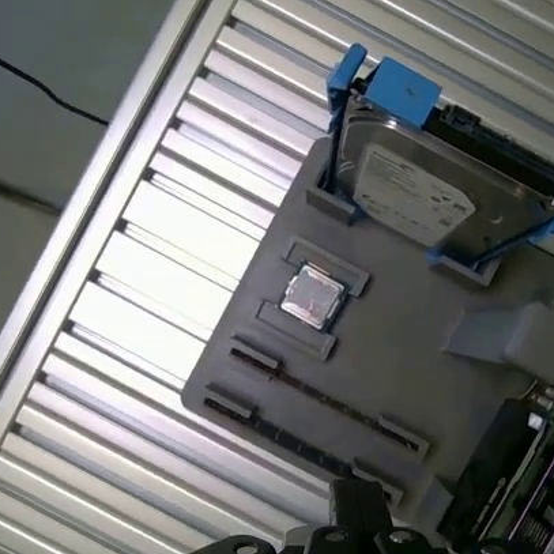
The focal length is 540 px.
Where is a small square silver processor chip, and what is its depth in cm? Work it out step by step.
Location: (312, 297)
Endpoints: (290, 283), (337, 311)
Size in the image = sqrt((337 - 290)**2 + (311 - 283)**2) = 55 px
True size ~ 3.5 cm
Depth = focal length * true size / size in the image = 540 * 3.5 / 55 = 34.4 cm
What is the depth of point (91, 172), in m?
0.364
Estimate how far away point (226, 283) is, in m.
0.369
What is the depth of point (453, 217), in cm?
27.5
